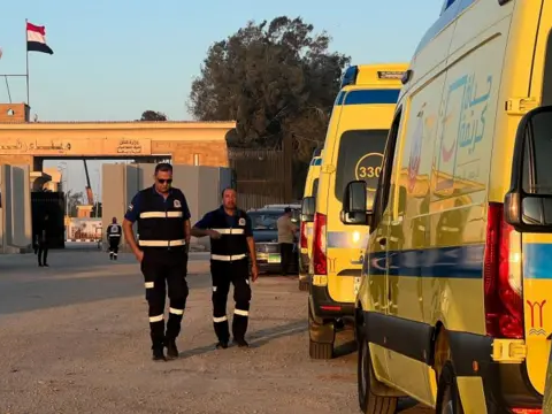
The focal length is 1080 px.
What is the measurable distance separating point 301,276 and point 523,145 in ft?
57.8

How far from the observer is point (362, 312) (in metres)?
8.04

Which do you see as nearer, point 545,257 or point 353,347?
point 545,257

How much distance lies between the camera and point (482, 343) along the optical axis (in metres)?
4.76

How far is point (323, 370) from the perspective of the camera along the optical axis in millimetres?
10592

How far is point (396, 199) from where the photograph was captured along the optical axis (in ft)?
23.4

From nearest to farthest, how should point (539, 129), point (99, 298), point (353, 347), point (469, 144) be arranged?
point (539, 129), point (469, 144), point (353, 347), point (99, 298)

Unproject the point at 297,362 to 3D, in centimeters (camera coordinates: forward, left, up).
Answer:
(1115, -22, -160)

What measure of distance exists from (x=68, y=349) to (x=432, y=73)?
23.1 feet

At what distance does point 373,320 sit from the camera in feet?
24.7

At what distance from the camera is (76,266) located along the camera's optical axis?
35.5 metres

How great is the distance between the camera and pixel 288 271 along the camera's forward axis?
2873cm

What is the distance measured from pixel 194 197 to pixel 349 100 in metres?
41.6

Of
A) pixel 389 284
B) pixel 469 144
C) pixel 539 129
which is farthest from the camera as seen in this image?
pixel 389 284

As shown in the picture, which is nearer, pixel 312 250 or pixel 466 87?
pixel 466 87

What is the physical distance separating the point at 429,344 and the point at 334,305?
4.61m

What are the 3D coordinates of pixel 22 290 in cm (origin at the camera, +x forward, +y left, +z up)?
(2241, 527, -173)

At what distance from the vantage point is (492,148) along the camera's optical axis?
484cm

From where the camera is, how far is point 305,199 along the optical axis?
17.5 m

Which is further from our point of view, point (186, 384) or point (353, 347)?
point (353, 347)

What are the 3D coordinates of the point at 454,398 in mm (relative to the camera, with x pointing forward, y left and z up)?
(5260, -863, -925)

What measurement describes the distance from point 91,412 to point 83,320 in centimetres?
757

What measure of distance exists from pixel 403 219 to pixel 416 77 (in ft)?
3.14
